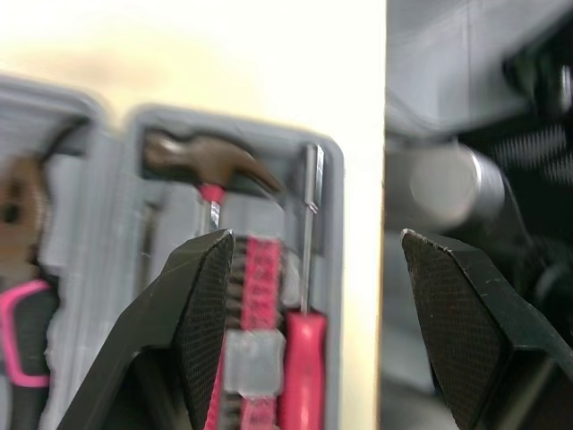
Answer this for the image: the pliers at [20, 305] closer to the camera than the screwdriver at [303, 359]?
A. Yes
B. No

A.

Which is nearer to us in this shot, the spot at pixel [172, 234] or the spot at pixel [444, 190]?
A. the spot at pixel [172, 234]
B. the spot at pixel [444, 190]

A.

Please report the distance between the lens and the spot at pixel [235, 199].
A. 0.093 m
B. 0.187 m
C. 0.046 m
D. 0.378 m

B.

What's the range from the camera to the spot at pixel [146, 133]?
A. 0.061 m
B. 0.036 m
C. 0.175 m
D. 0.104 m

C.

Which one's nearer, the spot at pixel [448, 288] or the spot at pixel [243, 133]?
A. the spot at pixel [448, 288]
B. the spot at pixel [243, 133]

A.

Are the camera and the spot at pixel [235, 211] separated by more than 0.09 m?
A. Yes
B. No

A.

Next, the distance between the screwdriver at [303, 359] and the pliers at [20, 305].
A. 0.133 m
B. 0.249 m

A.

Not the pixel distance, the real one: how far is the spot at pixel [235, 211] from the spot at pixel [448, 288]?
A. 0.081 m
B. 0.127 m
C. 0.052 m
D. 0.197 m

B.

